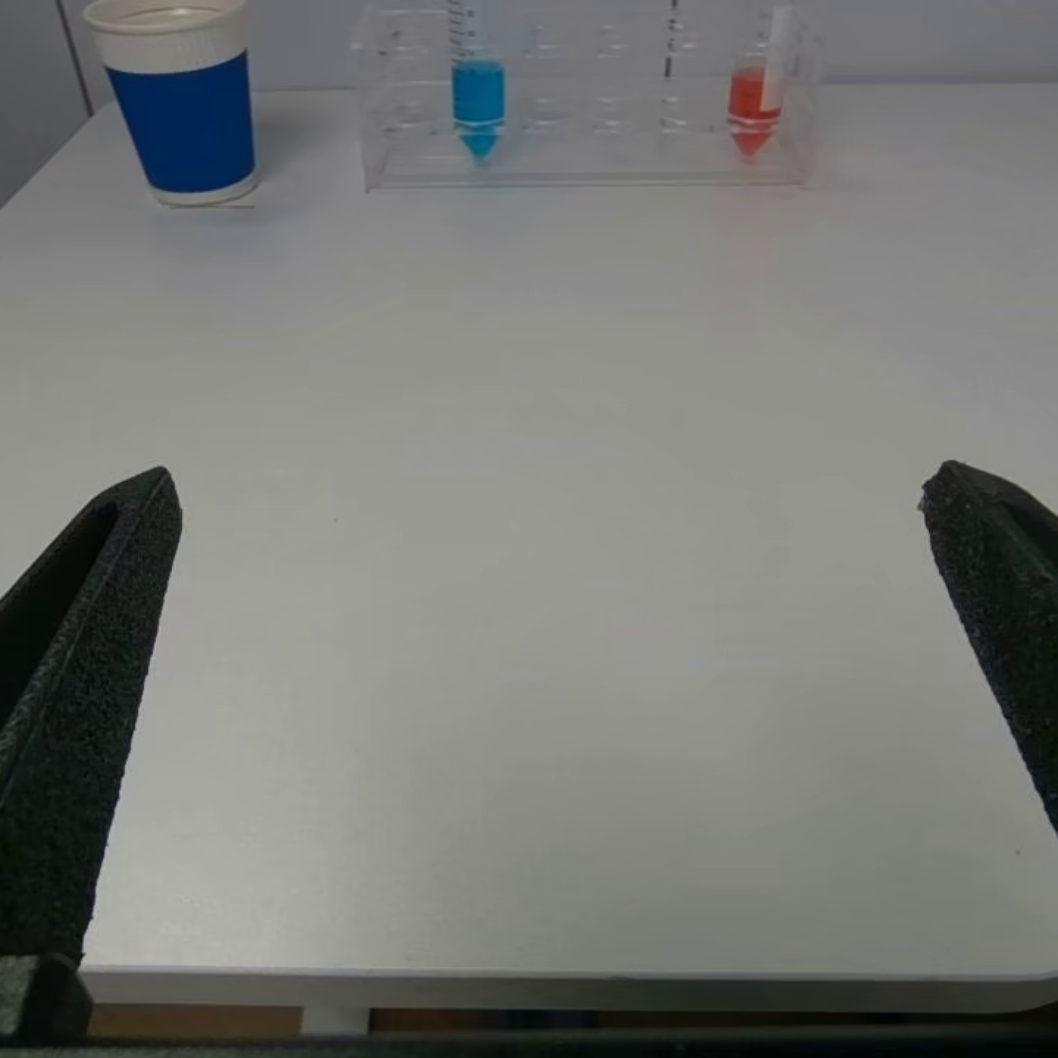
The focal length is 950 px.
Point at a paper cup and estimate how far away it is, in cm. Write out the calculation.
Position in the image: (175, 53)
Opposite edges: (119, 105), (249, 95)
Apparent span = sqrt((249 - 119)^2 + (105 - 95)^2) = 130 px
True span: about 6.4 cm
Distance from the camera = focal length * true span / apparent span = 950 * 6.4 / 130 = 46.8 cm
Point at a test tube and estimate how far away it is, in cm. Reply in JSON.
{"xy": [475, 68], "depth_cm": 49.3}
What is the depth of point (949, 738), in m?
0.244
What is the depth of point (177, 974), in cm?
20.7
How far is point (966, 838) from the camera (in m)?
0.223
